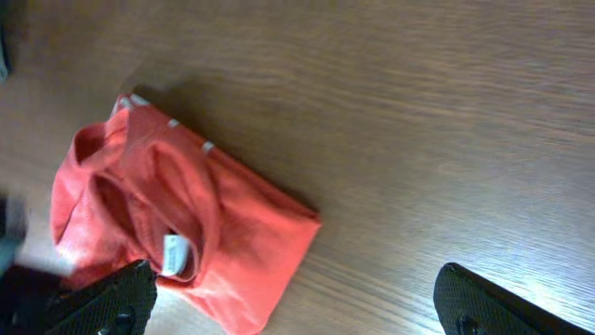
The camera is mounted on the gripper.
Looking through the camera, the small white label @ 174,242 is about 25 cm away.
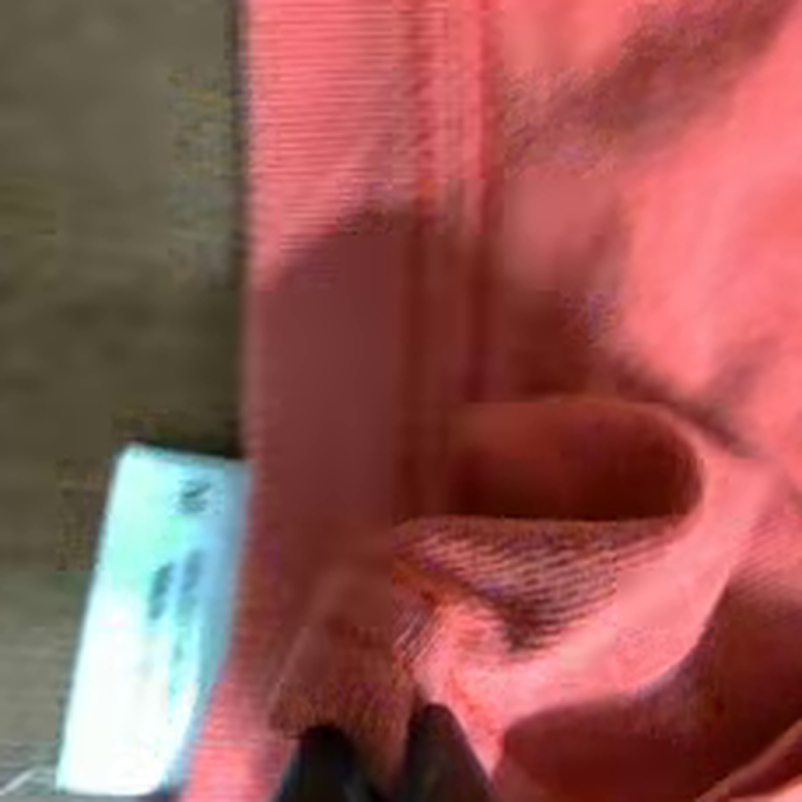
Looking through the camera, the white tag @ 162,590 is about 11 cm away.
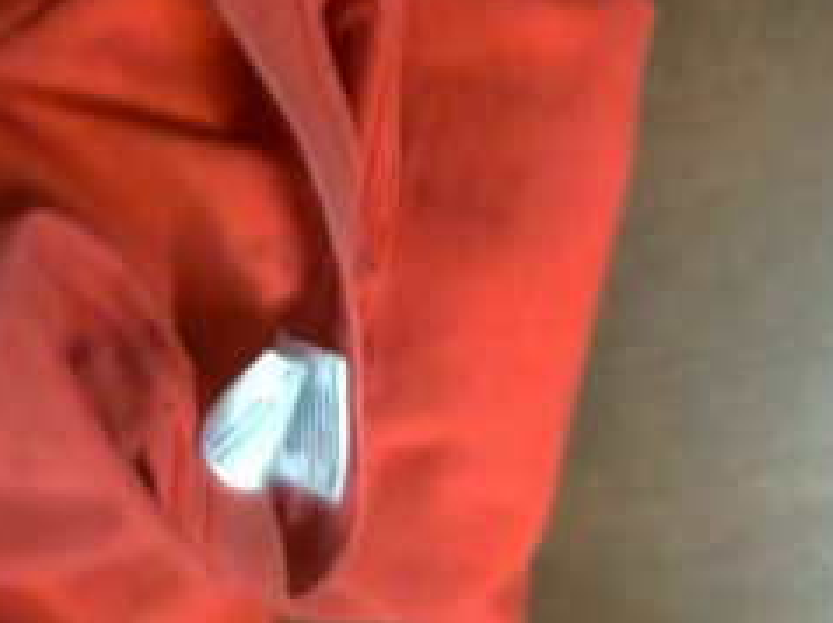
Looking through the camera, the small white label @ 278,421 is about 24 cm away.
